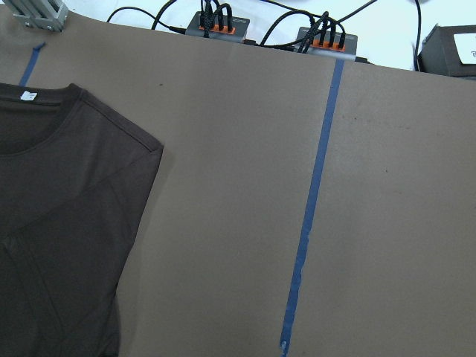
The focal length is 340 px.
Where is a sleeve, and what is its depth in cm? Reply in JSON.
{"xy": [68, 256], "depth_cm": 38.8}
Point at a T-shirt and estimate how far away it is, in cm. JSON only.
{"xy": [79, 165], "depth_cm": 41.9}
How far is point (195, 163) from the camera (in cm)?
41.1
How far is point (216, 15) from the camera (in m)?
0.499
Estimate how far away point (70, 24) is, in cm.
47.5
